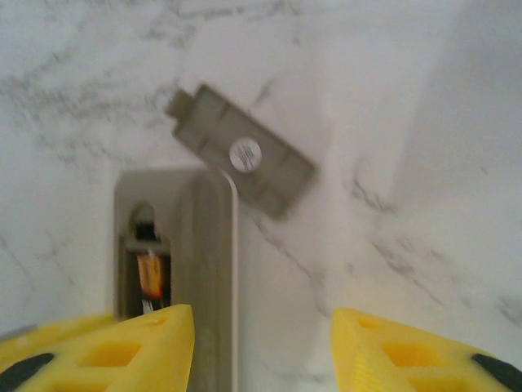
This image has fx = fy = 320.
- how do i move the hand so it points straight at the cover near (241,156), left/right and up/down
I need it in cm.
- left 0.8 cm; up 3.8 cm
